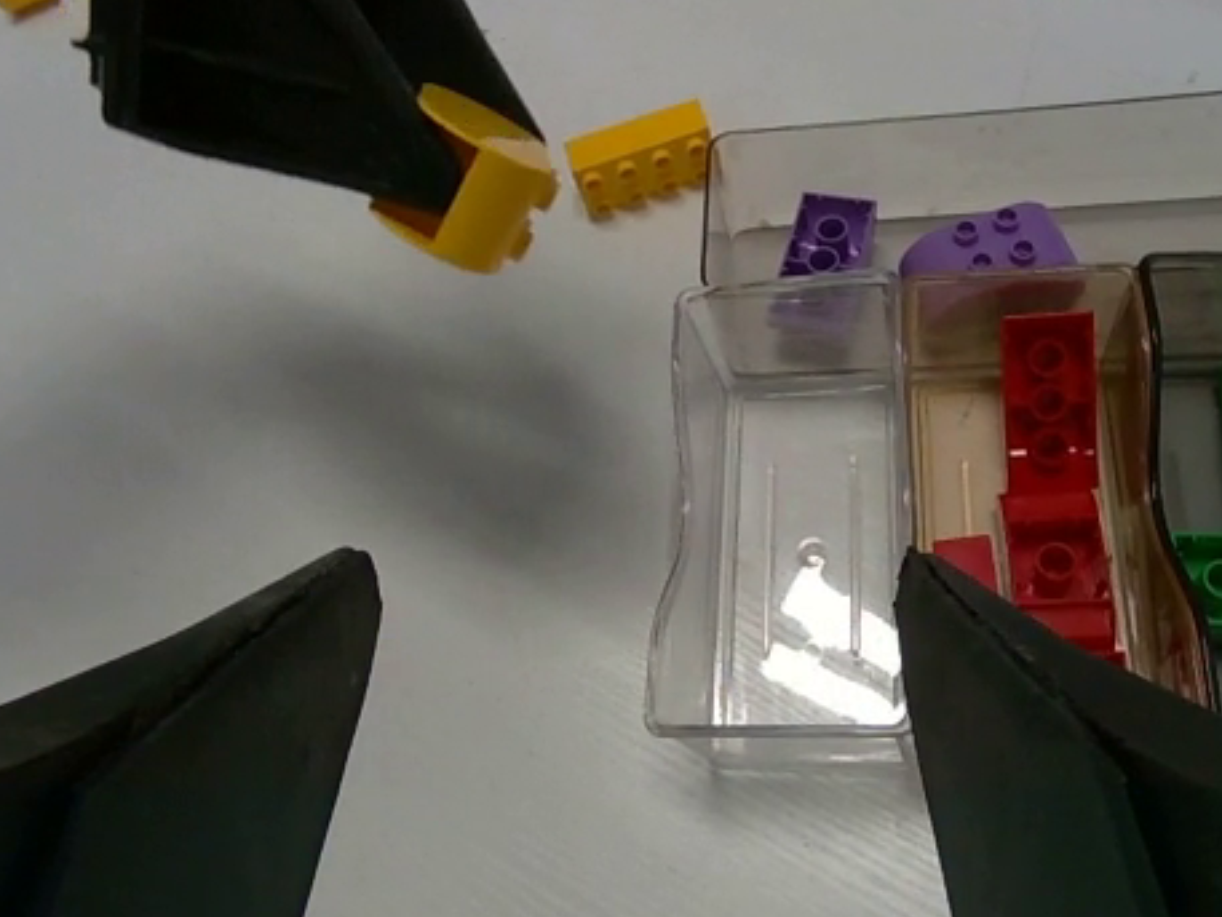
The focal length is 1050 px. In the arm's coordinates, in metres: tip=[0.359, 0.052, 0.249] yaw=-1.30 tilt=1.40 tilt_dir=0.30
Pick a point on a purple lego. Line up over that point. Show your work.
Purple lego: at (835, 225)
Going straight down, the gripper lands at: (777, 848)
Error right in the picture ≈ 0.037 m
Error up in the picture ≈ 0.240 m
Picture right, in the arm's axes = (cos(yaw), sin(yaw)) = (cos(-1.30), sin(-1.30)) = (0.267, -0.964)
Picture up, in the arm's axes = (-sin(yaw), cos(yaw)) = (0.964, 0.267)
Move = error right × picture right + error up × picture up = 0.037 × (0.267, -0.964) + 0.240 × (0.964, 0.267) = (0.241, 0.028) m
Target = tip + move = (0.359, 0.052) + (0.241, 0.028) = (0.600, 0.080) m
Length of the move = √(0.241² + 0.028²) = 0.243 m
Lined up before moving (within 0.02 m)? 0.243 ≥ 0.02, so no
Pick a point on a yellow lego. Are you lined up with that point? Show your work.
Yellow lego: at (653, 153)
Going straight down, the gripper lands at: (777, 848)
Error right in the picture ≈ -0.040 m
Error up in the picture ≈ 0.285 m
Picture right, in the arm's axes = (cos(yaw), sin(yaw)) = (cos(-1.30), sin(-1.30)) = (0.267, -0.964)
Picture up, in the arm's axes = (-sin(yaw), cos(yaw)) = (0.964, 0.267)
Move = error right × picture right + error up × picture up = -0.040 × (0.267, -0.964) + 0.285 × (0.964, 0.267) = (0.264, 0.115) m
Target = tip + move = (0.359, 0.052) + (0.264, 0.115) = (0.623, 0.167) m
Length of the move = √(0.264² + 0.115²) = 0.288 m
Lined up (within 0.02 m)? 0.288 ≥ 0.02, so no
